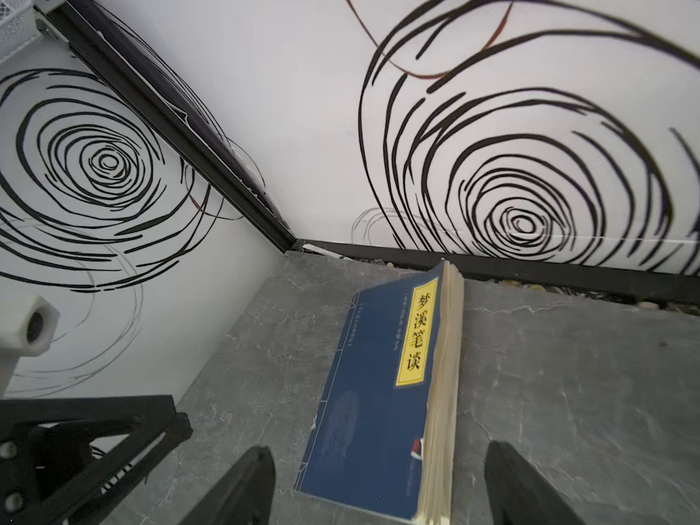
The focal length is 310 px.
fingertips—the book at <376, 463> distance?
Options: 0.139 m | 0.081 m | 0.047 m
0.139 m
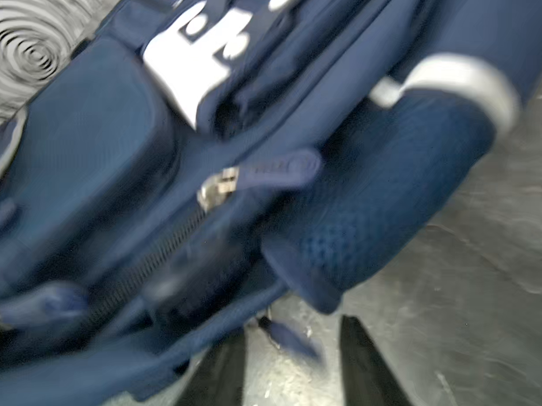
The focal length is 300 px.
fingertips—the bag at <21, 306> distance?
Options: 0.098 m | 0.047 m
0.098 m
